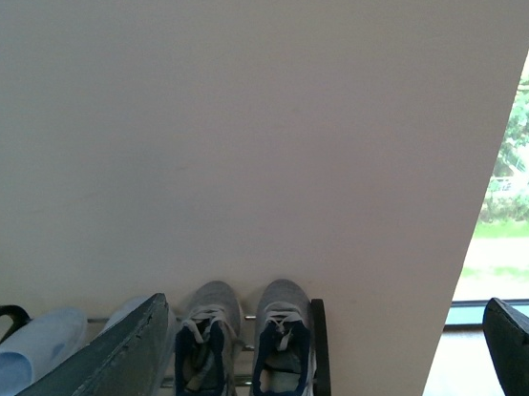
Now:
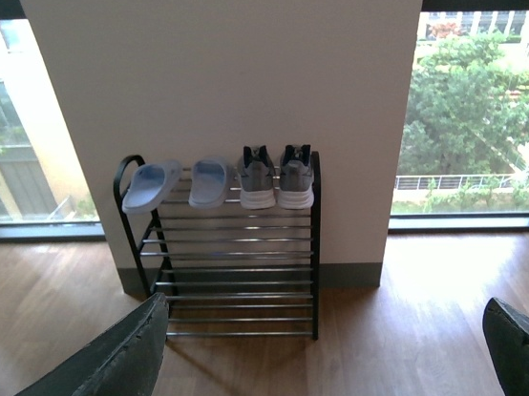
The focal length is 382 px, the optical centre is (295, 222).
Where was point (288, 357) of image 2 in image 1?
hidden
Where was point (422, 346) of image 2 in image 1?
hidden
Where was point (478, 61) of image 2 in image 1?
hidden
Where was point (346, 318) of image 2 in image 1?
hidden
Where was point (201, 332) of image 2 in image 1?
hidden
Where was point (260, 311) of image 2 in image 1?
hidden
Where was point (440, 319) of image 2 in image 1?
hidden
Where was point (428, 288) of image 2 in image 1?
hidden
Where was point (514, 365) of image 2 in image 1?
on the gripper
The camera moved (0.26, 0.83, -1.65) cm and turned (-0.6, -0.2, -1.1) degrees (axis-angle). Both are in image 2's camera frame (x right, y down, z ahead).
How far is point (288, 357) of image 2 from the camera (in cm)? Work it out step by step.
Match in image 1: hidden, so can't triangulate
Depth by eye ~ 96.9 cm
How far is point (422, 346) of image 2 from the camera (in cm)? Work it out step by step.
Match in image 1: hidden, so can't triangulate
Depth by eye ~ 99.7 cm
